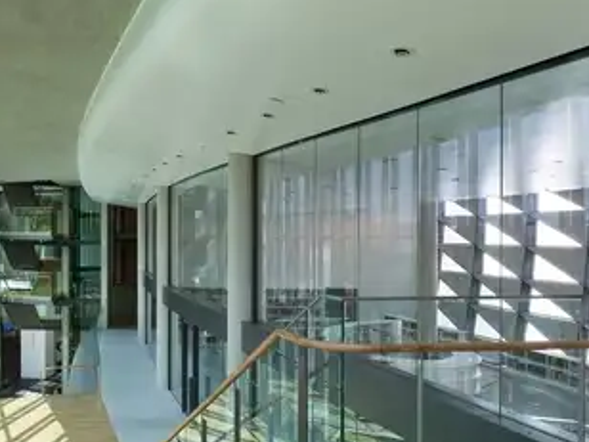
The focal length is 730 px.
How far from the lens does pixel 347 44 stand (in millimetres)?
5132

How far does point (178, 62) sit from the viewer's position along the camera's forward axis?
6197 mm

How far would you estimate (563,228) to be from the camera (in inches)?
363

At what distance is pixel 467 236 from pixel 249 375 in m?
3.12

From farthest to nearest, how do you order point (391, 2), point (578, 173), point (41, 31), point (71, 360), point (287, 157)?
point (71, 360)
point (287, 157)
point (578, 173)
point (41, 31)
point (391, 2)

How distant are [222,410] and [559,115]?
4427 mm

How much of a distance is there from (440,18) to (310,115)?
380 centimetres

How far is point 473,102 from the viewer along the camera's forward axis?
706 centimetres

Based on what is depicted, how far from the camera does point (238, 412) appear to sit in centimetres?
563

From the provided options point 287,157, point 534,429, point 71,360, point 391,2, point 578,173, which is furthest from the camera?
point 71,360

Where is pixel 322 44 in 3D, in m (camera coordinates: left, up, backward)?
(-0.18, 1.23, -5.14)

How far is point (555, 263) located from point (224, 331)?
5971mm

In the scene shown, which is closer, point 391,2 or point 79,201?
point 391,2

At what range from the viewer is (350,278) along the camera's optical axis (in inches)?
386

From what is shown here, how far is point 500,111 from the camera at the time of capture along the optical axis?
22.5 ft

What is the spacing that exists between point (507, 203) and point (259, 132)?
11.1ft

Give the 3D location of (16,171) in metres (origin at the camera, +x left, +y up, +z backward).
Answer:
(8.63, 1.54, -21.89)

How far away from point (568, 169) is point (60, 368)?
84.9 ft

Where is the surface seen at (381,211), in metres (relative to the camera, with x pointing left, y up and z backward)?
(-1.06, 0.12, -9.24)

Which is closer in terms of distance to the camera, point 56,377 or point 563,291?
point 563,291

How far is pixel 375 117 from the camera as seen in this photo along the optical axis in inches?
334

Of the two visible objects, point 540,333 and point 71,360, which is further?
point 71,360

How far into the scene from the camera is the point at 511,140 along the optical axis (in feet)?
23.8
